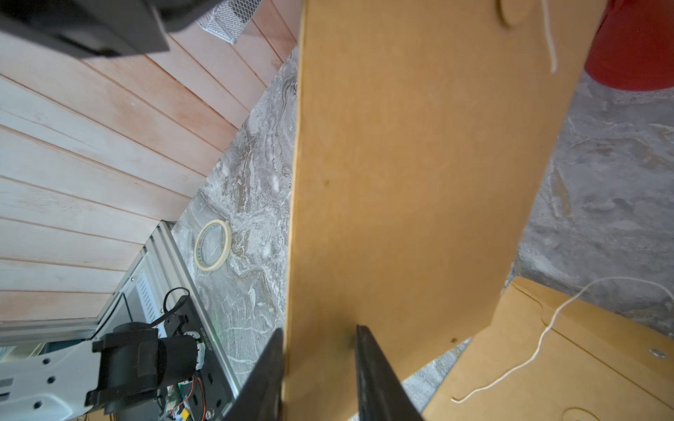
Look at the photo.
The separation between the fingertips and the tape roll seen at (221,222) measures 40.4 cm.
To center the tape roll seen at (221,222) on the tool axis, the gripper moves 19.7 cm left and 13.6 cm down.
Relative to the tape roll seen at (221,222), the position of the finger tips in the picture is lower.
